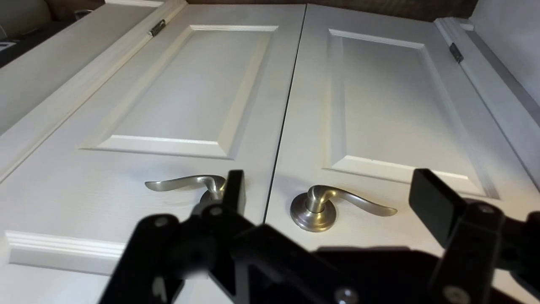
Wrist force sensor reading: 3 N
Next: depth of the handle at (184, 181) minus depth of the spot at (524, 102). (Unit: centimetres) -26.0 cm
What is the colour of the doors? The doors are white.
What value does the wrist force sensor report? The wrist force sensor reports 3 N.
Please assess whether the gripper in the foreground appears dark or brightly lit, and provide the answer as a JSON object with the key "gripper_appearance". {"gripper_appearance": "dark"}
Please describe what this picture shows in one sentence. The picture shows a pair of closed, panelled white doors with metal lever handles, seen from behind a black gripper.
